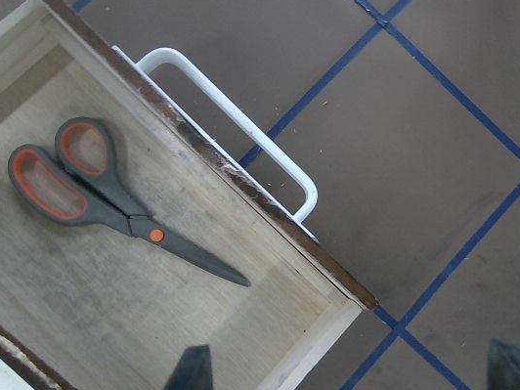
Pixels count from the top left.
How far forward is the white bar handle, measured from the fingertips along where the gripper points, in meters?
Answer:
Approximately 0.182 meters
Tell me how to nudge the arm so it's aiming right at the white bar handle. In meters, please.
Answer:
Left: 0.123 meters, up: 0.136 meters
fingers to the scissors at (83,193) how far
In meters, please.
Answer:
Approximately 0.261 meters
